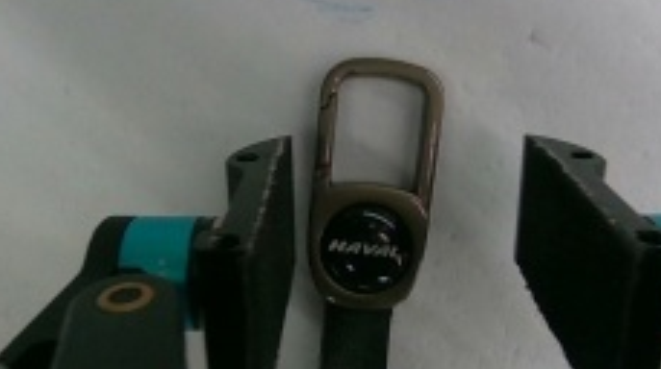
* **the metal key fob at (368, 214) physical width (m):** 0.02
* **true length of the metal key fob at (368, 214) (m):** 0.04
